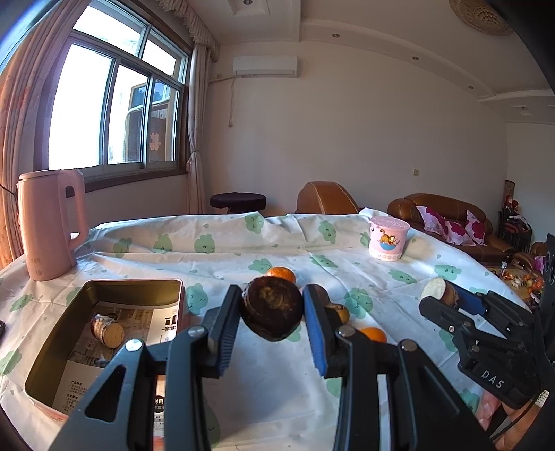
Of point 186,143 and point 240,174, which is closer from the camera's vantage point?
point 186,143

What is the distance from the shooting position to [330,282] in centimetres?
32.8

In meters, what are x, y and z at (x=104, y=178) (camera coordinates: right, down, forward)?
(-1.127, -0.399, 1.065)

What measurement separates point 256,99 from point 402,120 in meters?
1.911

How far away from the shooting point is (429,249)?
15.82 inches

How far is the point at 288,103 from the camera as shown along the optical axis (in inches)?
86.15

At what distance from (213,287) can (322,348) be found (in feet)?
0.844

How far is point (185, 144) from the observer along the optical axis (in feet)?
6.866

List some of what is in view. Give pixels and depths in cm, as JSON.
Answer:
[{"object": "dark round fruit", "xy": [272, 312], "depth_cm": 10.1}]

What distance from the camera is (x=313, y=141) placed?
2318 mm

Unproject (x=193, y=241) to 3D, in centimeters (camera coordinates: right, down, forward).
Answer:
(-16.3, 0.9, 42.0)

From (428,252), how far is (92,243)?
2.558ft

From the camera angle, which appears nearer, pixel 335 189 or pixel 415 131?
pixel 335 189

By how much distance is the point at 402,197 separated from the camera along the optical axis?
7.907 ft

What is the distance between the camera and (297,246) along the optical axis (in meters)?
0.464

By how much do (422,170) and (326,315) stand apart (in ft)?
10.256

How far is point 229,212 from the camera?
2180mm

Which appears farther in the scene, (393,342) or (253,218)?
(253,218)
